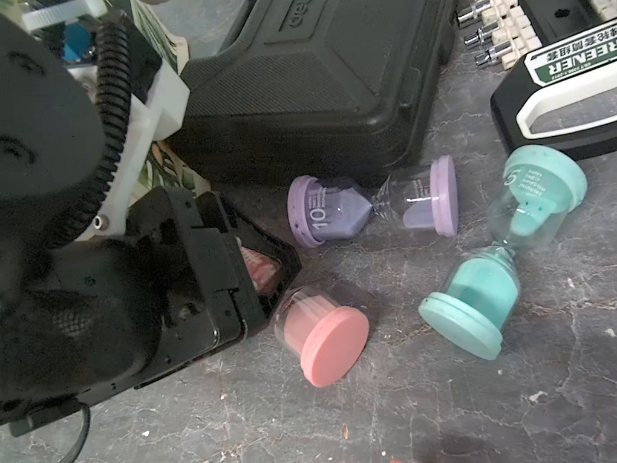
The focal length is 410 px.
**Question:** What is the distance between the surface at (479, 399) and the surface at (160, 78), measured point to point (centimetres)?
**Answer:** About 21.8 cm

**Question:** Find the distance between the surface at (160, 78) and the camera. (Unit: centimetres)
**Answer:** About 21.9 cm

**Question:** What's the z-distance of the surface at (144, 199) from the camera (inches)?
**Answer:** About 7.2 in

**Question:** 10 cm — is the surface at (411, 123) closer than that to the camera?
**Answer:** No

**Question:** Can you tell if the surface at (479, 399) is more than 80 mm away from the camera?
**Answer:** Yes

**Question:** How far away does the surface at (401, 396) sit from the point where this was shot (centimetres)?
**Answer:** About 21.0 cm

